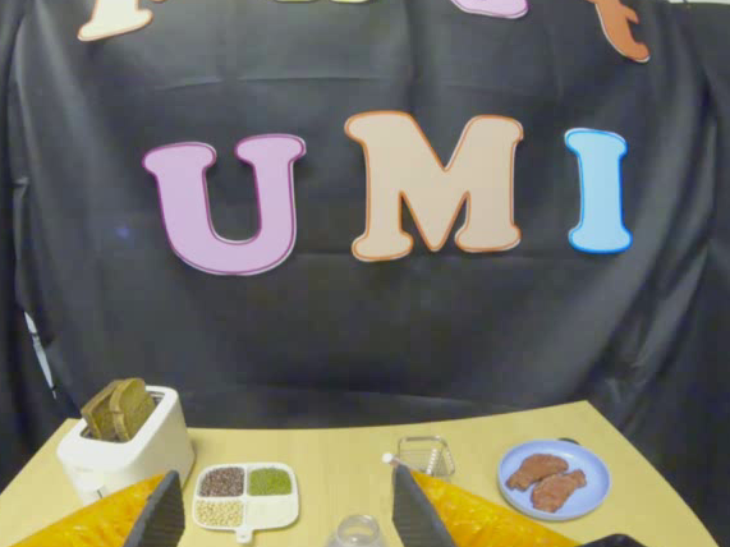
| d_depth(the spot at pixel x=529, y=435, the blue plate at pixel x=554, y=479) (mm) | 157 |
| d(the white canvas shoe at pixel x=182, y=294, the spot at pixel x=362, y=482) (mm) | no white canvas shoe in view |
| white toaster pixel | x=124, y=454 |
